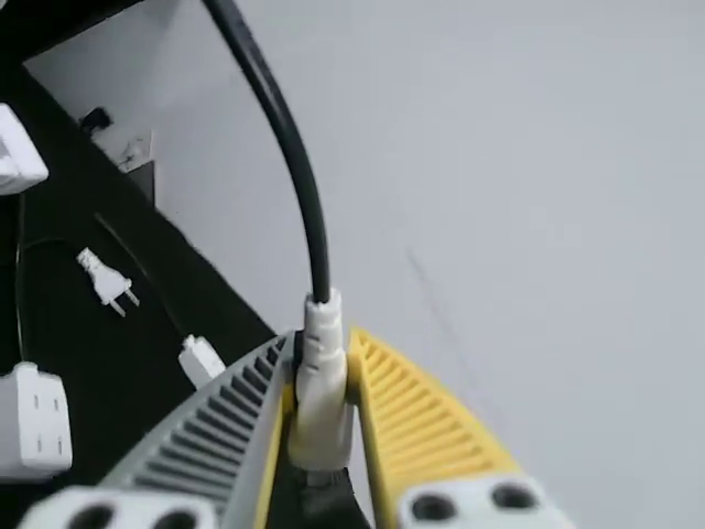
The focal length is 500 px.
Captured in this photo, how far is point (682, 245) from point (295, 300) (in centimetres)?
71.0

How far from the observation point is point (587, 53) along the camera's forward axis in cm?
104.7

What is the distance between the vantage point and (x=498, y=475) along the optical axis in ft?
0.252

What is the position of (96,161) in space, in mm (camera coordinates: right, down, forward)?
(-215, -86, 442)

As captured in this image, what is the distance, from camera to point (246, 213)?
3.949 ft

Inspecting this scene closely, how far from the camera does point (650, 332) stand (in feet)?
2.629

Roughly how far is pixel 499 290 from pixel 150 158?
103.4cm

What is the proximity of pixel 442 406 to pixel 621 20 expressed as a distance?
1.240m

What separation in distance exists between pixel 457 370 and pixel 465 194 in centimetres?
35.3

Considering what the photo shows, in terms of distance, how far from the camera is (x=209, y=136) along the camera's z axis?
4.436 feet

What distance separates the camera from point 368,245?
1.042 metres

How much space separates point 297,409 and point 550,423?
799 mm

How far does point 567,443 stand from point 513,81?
732mm

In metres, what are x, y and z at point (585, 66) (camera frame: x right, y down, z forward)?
(0.504, -0.396, 1.035)

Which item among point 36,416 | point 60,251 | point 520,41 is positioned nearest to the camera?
point 36,416

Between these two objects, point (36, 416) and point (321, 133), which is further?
point (321, 133)

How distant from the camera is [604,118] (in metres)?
0.974

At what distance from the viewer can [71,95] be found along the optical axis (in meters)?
1.531

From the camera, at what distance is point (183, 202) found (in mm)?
1298

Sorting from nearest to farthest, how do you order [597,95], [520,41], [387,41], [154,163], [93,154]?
[93,154], [597,95], [520,41], [387,41], [154,163]

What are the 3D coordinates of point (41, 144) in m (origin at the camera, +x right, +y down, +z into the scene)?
(-0.226, -0.086, 0.377)

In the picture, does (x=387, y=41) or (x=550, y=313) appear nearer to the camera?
(x=550, y=313)

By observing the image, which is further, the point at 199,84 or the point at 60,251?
the point at 199,84
